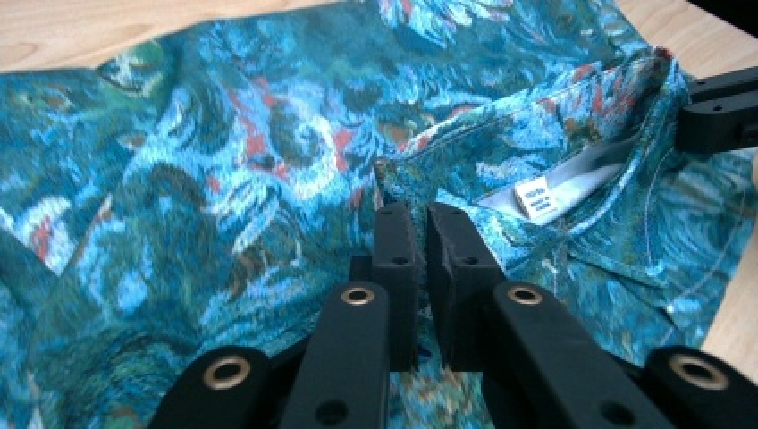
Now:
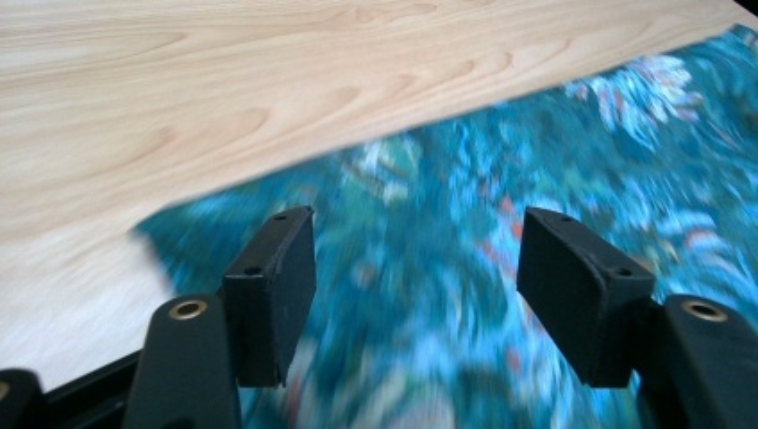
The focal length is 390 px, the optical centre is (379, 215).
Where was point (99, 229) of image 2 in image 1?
out of view
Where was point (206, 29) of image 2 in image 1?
out of view
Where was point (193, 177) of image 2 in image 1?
out of view
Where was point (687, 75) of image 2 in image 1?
out of view
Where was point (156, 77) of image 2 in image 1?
out of view
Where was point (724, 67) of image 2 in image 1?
out of view
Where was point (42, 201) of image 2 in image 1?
out of view
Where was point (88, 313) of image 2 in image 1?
out of view
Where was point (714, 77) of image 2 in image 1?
out of view
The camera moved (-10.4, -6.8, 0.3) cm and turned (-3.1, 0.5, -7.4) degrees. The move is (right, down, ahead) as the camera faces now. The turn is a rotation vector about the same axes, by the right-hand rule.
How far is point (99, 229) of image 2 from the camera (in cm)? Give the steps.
Match in image 1: out of view, so can't triangulate
Estimated depth ≈ 13.7 cm
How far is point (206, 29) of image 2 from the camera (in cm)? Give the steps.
Match in image 1: out of view, so can't triangulate
Estimated depth ≈ 20.3 cm
